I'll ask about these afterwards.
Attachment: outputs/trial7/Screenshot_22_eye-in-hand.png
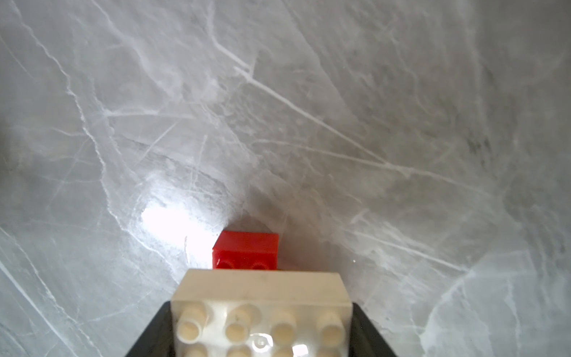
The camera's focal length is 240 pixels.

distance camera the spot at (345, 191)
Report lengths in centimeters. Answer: The depth is 12.9 cm.
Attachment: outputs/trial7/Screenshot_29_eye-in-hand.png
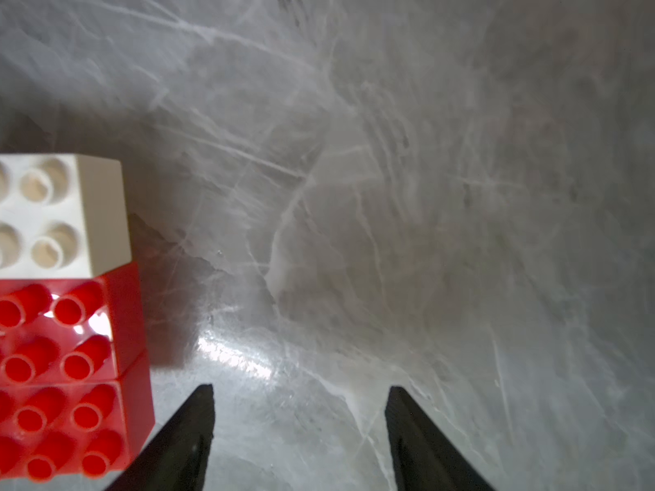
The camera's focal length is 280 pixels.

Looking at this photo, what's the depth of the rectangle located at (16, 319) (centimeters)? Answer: Approximately 7.1 cm.
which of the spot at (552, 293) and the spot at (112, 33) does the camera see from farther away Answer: Probably the spot at (552, 293).
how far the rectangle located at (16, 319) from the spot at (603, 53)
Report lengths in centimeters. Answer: That's roughly 23.4 cm.
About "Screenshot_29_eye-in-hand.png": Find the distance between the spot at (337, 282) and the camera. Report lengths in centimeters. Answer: Maybe 12.7 cm.
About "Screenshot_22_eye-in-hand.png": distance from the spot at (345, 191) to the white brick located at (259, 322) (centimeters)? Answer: Close to 7.2 cm.
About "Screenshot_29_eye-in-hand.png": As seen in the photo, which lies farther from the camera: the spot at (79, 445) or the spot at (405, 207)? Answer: The spot at (405, 207), I'd say.
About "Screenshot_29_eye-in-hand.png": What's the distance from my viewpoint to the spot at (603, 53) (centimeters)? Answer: Its depth is about 12.8 cm.
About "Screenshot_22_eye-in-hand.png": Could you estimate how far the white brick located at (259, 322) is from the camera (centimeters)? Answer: Its depth is about 8.4 cm.
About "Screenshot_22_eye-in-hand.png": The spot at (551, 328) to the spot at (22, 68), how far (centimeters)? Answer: Looks like 31.1 cm.
